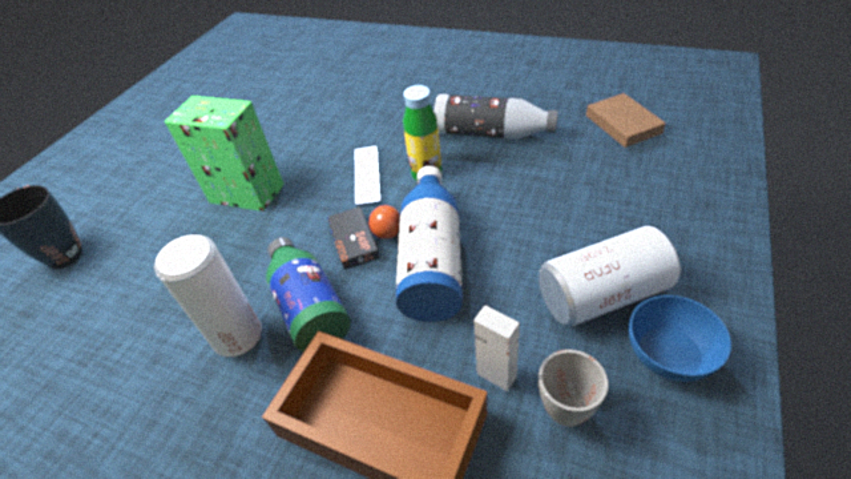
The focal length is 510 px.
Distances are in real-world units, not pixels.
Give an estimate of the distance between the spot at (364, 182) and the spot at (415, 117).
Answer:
about 12.0 cm
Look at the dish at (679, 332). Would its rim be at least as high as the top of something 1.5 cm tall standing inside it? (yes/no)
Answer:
yes
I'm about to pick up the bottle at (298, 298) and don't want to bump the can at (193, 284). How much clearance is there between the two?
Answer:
about 2.4 cm
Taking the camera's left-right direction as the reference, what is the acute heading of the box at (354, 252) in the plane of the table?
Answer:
about 71 degrees
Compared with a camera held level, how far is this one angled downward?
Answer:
about 46 degrees
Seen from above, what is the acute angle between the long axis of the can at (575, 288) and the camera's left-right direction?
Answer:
about 20 degrees
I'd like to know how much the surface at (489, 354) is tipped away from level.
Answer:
about 90 degrees
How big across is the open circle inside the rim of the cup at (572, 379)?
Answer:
about 5.0 cm
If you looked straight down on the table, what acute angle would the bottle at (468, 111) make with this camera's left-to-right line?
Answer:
about 15 degrees
